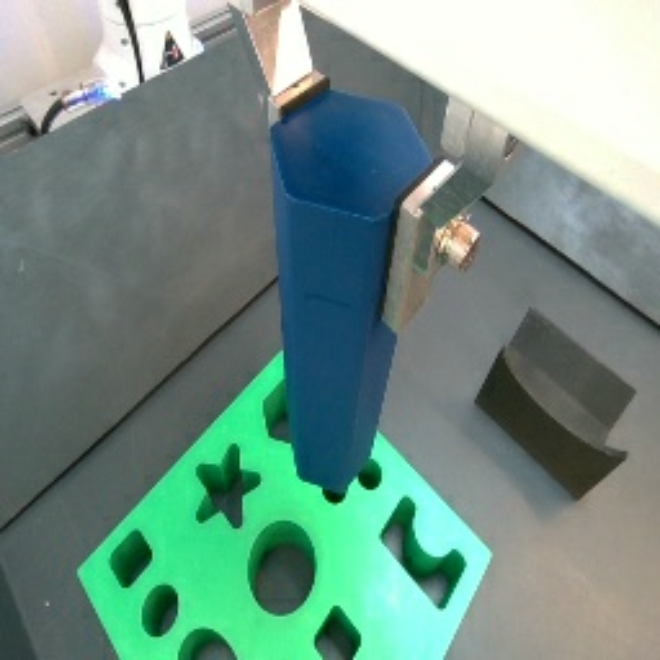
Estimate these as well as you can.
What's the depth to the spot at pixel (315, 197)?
about 4.5 inches
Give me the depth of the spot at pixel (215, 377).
about 17.3 inches
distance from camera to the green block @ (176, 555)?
about 12.1 inches
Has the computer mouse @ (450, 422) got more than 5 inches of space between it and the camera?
not in view
